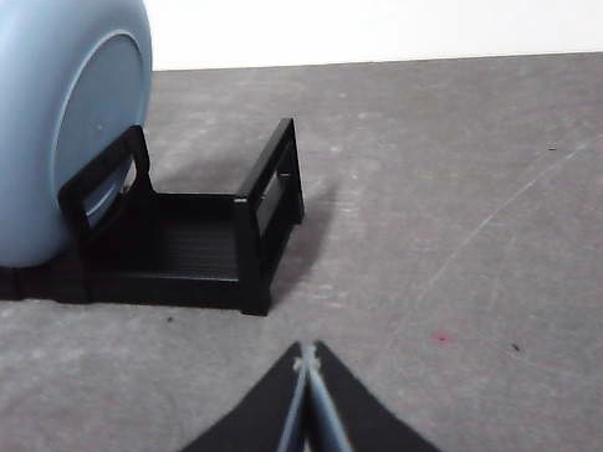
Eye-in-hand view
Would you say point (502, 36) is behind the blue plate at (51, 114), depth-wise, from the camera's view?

yes

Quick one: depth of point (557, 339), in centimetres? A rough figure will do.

29

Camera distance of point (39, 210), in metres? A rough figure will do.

0.31

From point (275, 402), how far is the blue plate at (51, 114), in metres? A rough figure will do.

0.24

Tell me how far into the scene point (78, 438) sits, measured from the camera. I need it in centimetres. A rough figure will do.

27

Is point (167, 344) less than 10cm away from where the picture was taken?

no

